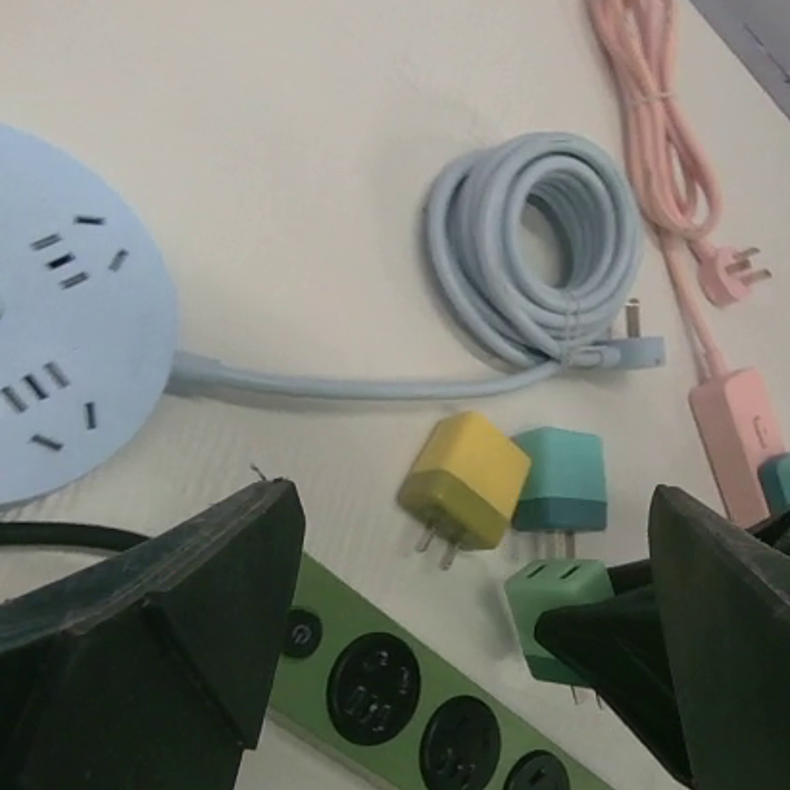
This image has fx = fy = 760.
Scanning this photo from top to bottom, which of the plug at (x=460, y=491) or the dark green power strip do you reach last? The dark green power strip
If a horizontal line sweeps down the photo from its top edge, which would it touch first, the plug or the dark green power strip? The plug
